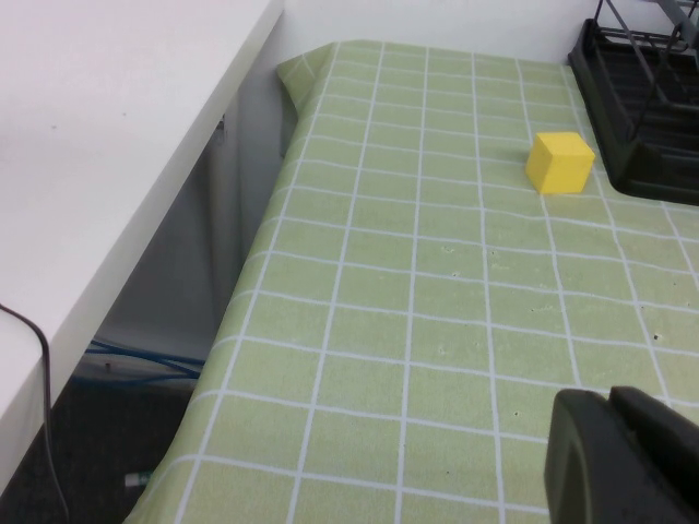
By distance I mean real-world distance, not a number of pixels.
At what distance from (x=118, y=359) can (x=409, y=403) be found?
117.4 cm

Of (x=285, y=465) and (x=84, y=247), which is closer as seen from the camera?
(x=285, y=465)

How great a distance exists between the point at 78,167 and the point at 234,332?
0.167 m

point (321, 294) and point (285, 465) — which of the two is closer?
point (285, 465)

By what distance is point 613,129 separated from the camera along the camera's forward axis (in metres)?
0.592

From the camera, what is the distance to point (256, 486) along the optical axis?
31.9cm

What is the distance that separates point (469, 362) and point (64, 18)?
1.748ft

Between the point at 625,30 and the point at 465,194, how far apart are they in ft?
1.017

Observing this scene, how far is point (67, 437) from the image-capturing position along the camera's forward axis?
1378 millimetres

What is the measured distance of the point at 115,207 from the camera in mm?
421

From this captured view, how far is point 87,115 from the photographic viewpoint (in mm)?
511

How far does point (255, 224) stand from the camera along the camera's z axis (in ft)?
3.373

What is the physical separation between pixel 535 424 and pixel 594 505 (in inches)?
11.61

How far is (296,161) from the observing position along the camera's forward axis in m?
0.565

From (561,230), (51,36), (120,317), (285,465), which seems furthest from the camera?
(120,317)

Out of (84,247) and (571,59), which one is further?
(571,59)

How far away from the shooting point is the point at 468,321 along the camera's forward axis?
0.417 meters

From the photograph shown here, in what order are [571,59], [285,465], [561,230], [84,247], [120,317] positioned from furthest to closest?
[120,317]
[571,59]
[561,230]
[84,247]
[285,465]

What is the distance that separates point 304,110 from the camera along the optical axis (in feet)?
2.168

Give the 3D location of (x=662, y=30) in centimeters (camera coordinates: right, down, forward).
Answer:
(36.5, -27.7, 76.5)

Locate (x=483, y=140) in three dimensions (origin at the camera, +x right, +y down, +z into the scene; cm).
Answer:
(12.7, -12.0, 61.2)

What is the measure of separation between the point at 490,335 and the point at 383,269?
8.8cm

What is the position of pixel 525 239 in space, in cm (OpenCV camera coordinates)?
(13.4, -2.3, 49.1)
